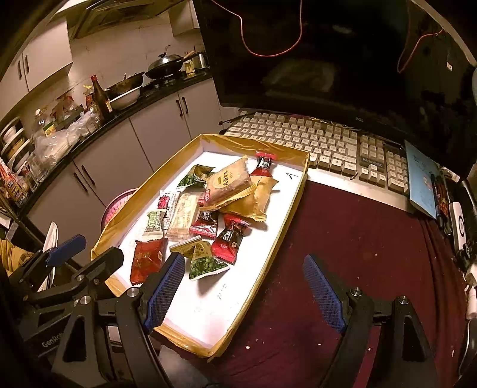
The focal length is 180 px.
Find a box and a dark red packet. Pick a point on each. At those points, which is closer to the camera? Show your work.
Box: pixel (207, 309), depth ≈ 17.9 cm
Dark red packet: pixel (226, 245), depth ≈ 22.1 cm
Compare the depths: 17.9 < 22.1
Closer: box
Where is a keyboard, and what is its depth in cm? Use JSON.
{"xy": [338, 148], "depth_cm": 30.8}
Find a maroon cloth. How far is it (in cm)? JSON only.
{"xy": [391, 252], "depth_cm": 19.2}
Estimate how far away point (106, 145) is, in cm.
71.4
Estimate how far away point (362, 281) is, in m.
0.177
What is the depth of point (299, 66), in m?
0.282
